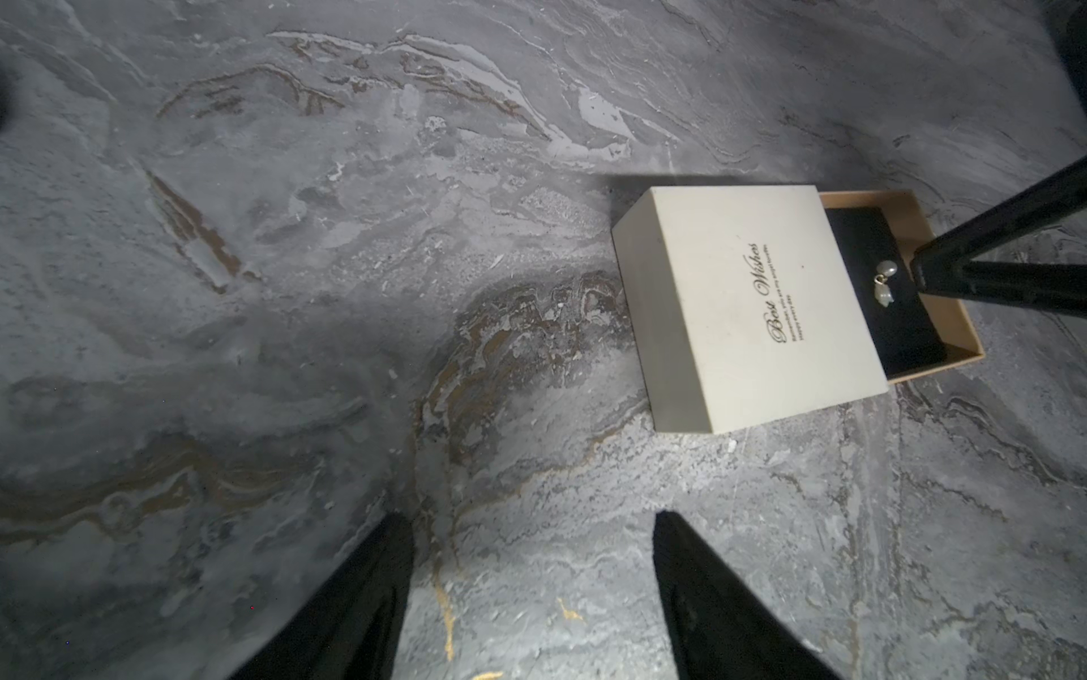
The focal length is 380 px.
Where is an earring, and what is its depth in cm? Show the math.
Position in the image: (885, 270)
Edge pixels: (881, 305), (888, 260)
Size in pixels = sqrt((888 - 881)^2 + (305 - 260)^2) = 46 px
Real size: about 2.2 cm
Distance = focal length * real size / size in pixels = 380 * 2.2 / 46 = 18.2 cm
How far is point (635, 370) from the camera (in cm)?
17.0
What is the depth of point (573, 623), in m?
0.138
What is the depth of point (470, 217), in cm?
16.7
